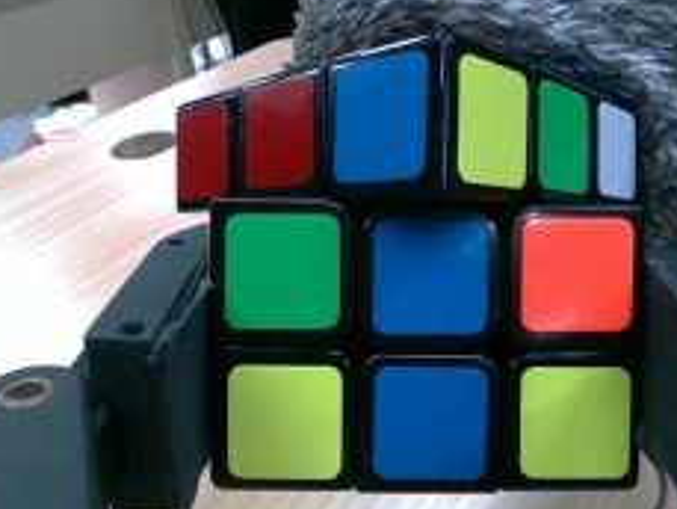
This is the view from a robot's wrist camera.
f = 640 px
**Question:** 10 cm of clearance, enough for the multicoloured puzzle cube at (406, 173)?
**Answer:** Yes

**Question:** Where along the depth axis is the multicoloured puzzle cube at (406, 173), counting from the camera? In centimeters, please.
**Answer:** 8.1 cm

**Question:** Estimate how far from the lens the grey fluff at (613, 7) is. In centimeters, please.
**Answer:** 12.2 cm

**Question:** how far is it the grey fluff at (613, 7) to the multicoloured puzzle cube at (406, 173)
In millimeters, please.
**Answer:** 71 mm

